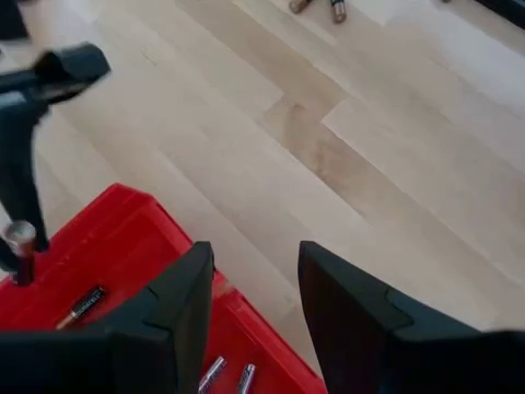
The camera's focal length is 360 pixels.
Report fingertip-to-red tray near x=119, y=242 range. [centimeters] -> Distance is 22.7 cm.
